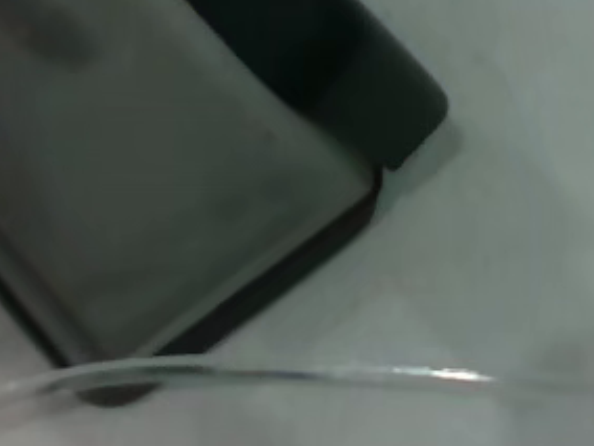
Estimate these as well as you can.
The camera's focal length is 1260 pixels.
the case near x=57, y=112 camera depth: 0.260 metres
depth reading for the spot at x=396, y=359: 0.247 metres
spatial distance the case near x=57, y=112 to the spot at x=396, y=359: 0.085 metres
depth of the spot at x=21, y=354: 0.243 metres
the spot at x=350, y=151 z distance from camera: 0.261 metres
